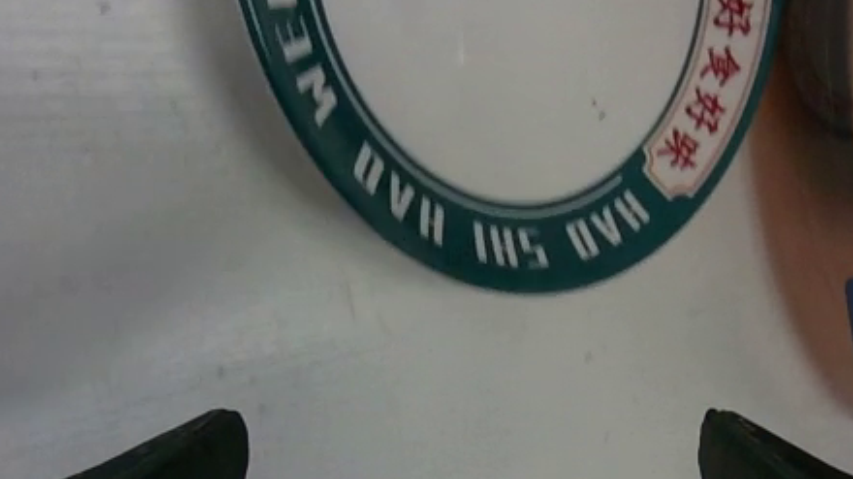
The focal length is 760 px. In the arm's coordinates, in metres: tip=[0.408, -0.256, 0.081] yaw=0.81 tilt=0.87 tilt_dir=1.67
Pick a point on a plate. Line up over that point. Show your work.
Plate: at (514, 57)
Spot straight below the gripper: (301, 342)
Gap right in the image ≈ 0.072 m
Gap up in the image ≈ 0.078 m
Image right, in the arm's axes = (cos(yaw), sin(yaw)) = (cos(0.81), sin(0.81)) = (0.689, 0.724)
Image up, in the arm's axes = (-sin(yaw), cos(yaw)) = (-0.724, 0.689)
Move = gap right × image right + gap up × image up = 0.072 × (0.689, 0.724) + 0.078 × (-0.724, 0.689) = (-0.007, 0.106) m
Goal = tip + move = (0.408, -0.256) + (-0.007, 0.106) = (0.401, -0.150) m
Length of the move = √((-0.007)² + 0.106²) = 0.106 m
Lined up before the move (within 0.02 m)? 0.106 ≥ 0.02, so no
